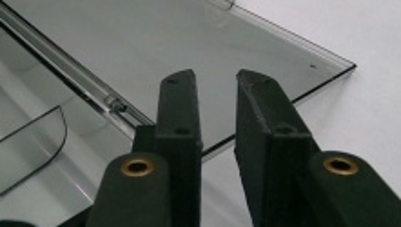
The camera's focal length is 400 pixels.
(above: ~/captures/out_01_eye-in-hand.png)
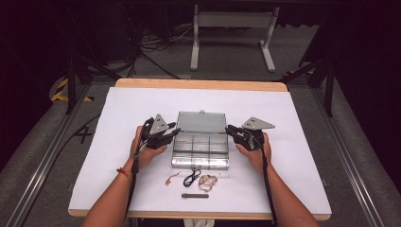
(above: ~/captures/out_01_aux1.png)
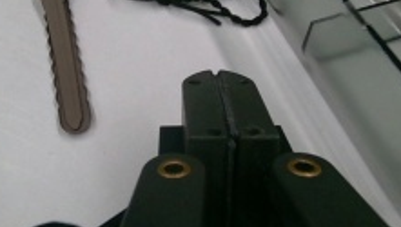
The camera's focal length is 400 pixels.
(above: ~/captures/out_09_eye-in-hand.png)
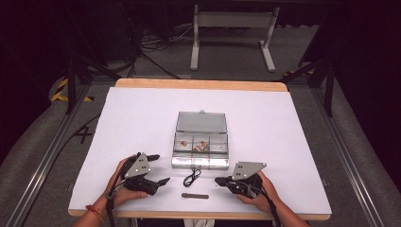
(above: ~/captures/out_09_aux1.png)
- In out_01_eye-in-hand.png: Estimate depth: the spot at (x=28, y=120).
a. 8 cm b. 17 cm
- b
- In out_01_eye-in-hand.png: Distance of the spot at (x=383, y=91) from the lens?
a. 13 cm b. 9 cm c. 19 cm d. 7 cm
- c
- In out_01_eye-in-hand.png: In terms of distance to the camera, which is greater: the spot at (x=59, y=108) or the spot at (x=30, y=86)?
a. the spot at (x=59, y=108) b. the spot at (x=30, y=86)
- b
